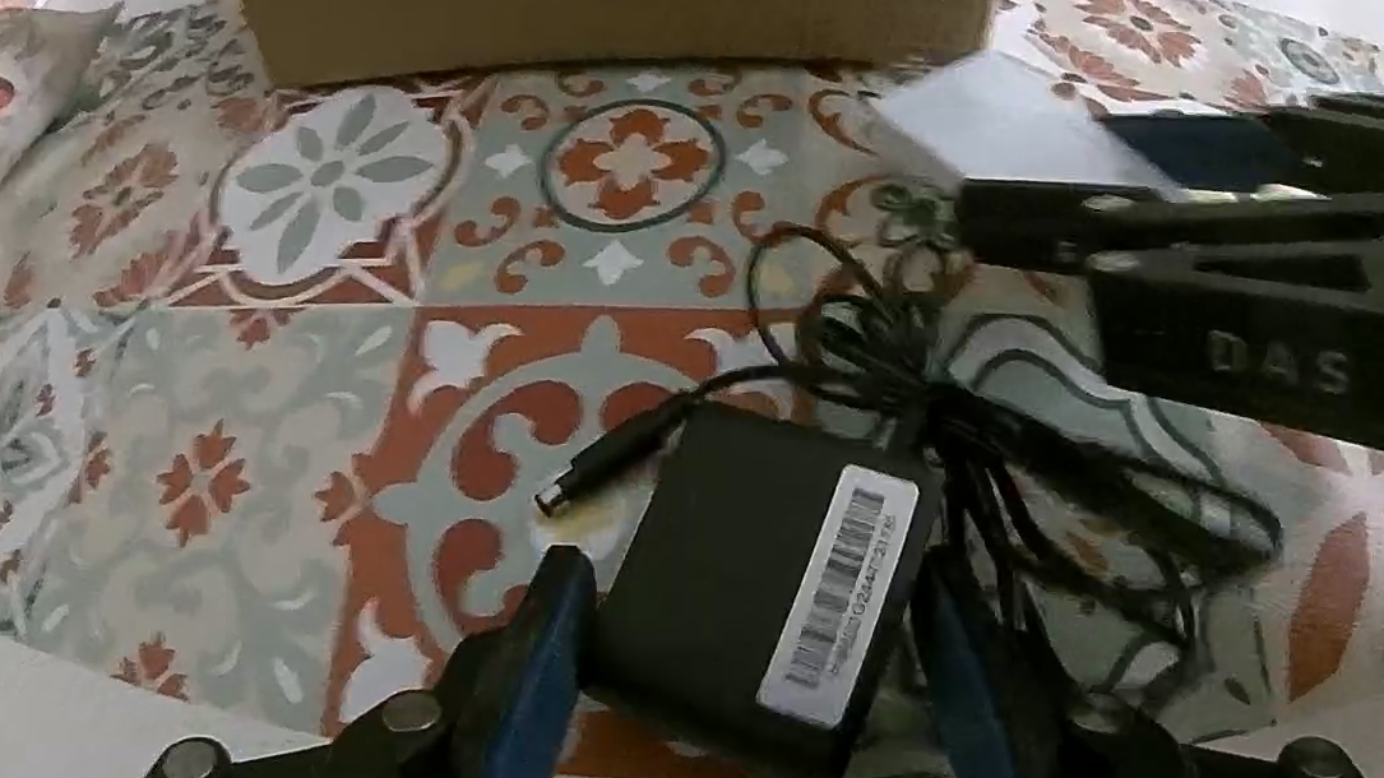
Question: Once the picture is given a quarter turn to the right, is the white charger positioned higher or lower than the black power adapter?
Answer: Lower.

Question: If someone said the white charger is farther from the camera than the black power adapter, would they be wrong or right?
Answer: Right.

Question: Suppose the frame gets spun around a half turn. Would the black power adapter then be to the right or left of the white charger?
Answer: Right.

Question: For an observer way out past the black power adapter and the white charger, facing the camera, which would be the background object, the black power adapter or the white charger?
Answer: The black power adapter.

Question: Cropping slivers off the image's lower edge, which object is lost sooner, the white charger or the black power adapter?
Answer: The black power adapter.

